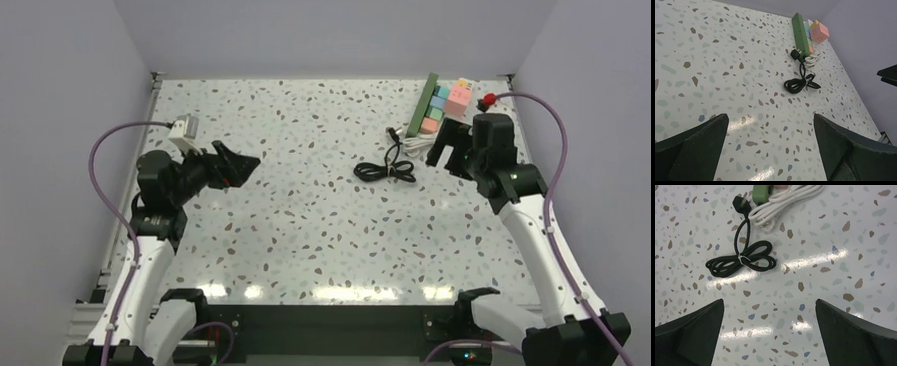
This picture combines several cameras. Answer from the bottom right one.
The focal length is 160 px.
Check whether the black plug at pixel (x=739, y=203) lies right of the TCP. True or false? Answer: False
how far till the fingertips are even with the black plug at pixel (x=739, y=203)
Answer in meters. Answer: About 0.27 meters
